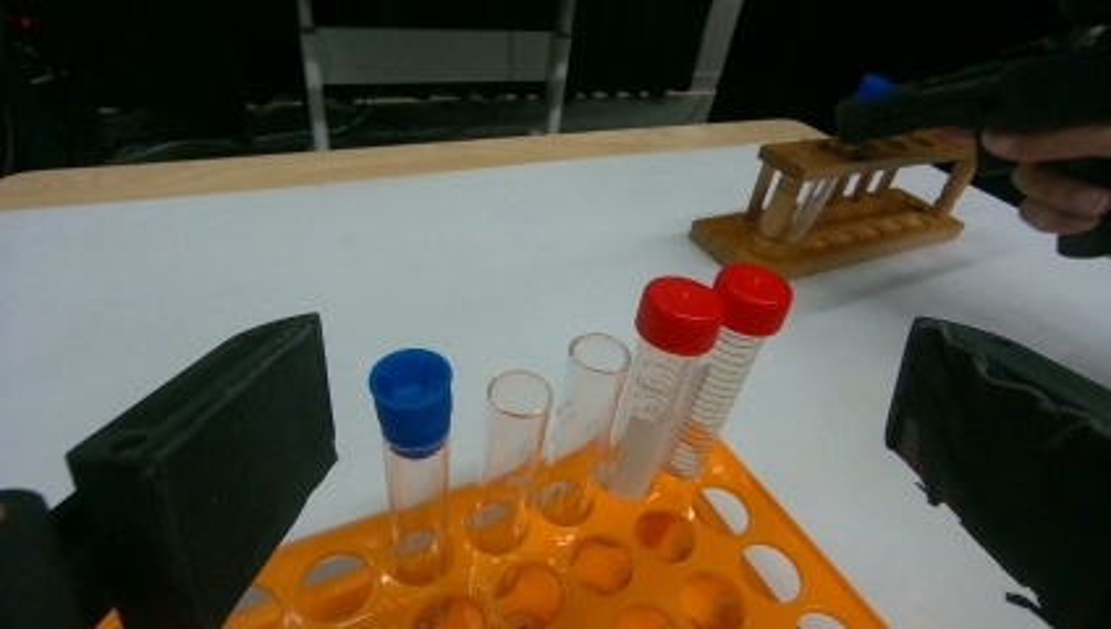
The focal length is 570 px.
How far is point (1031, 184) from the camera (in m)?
0.297
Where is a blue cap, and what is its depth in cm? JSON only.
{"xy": [410, 373], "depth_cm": 11.6}
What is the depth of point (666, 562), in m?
0.175
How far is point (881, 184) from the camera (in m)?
0.475
